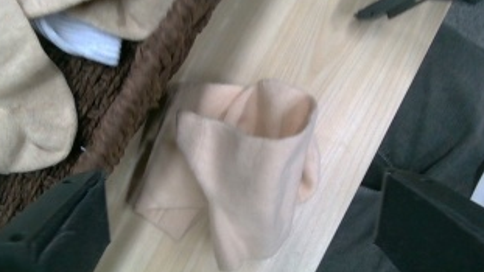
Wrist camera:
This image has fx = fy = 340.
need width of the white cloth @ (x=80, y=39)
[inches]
~0.8 inches.
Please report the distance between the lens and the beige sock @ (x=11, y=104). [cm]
~18.8 centimetres.
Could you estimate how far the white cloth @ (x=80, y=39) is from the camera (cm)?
~19.2 centimetres.
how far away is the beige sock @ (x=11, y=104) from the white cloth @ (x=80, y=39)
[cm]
~5.3 centimetres.
